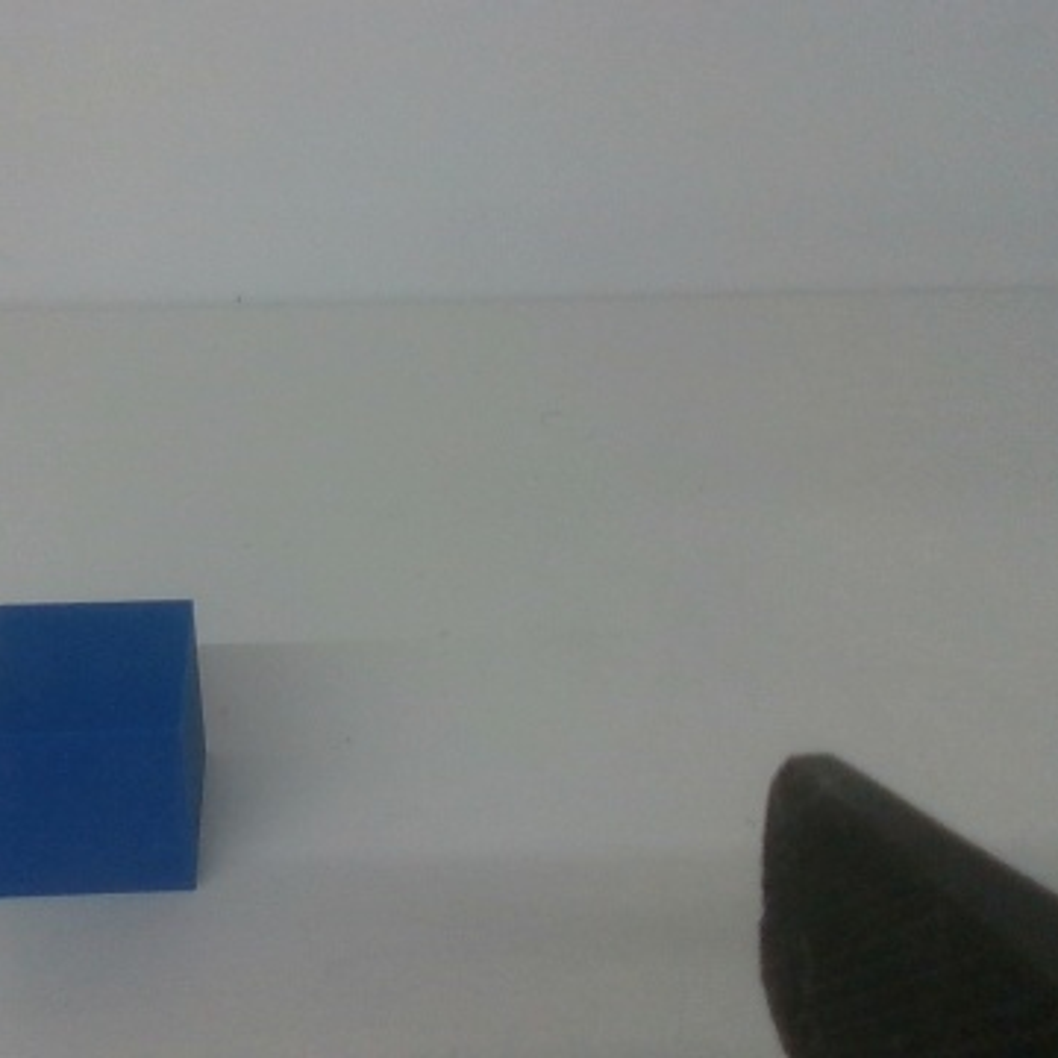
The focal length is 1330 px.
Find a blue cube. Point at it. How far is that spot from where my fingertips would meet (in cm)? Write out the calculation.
Where the fingertips would meet: at (382, 854), depth: about 11.9 cm
Blue cube: at (83, 747), depth: about 30.0 cm
Forward = object depth - fingertip depth = 30.0 - 11.9 = 18.1 cm
Right of the fingertips: about -6.2 cm
Down from the fingertips: about 2.0 cm
Straight-line distance = sqrt(forward^2 + right^2 + down^2) = sqrt(18.1^2 + (-6.2)^2 + 2.0^2) = 19.2 cm
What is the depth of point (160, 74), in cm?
58.1
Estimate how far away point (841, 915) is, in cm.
10.2
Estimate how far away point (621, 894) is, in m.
0.32
